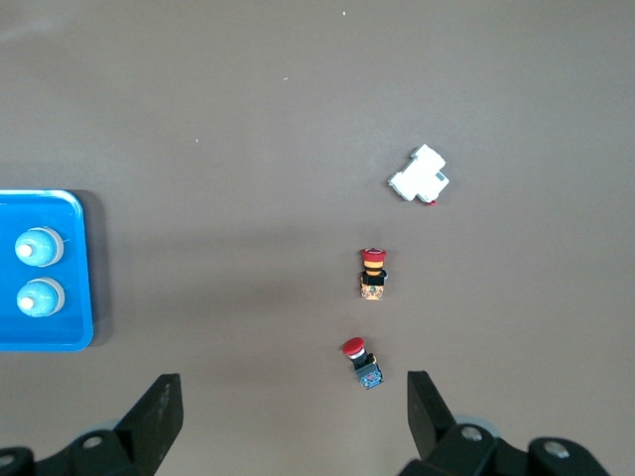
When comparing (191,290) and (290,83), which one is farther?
(191,290)

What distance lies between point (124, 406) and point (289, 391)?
293 millimetres

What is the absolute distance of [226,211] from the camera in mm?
616

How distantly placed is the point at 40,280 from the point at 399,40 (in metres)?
0.679

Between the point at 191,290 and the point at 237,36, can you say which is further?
the point at 191,290

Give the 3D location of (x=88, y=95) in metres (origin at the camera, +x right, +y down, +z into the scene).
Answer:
(-0.361, -0.225, 0.595)

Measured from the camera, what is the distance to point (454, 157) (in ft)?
1.951

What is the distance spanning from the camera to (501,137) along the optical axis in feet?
1.931

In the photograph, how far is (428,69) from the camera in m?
0.577

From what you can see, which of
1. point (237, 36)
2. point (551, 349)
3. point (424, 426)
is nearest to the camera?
point (424, 426)

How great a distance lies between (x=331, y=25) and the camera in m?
0.572

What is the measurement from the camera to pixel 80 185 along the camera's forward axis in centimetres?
61.5

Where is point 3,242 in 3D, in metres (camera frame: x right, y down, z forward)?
(-0.520, 0.005, 0.626)

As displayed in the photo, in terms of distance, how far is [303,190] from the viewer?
0.608 m

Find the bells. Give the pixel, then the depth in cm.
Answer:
(38,248), 58.3 cm

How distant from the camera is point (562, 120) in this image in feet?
1.911

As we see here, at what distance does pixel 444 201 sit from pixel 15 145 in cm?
69.0

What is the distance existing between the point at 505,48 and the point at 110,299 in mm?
744
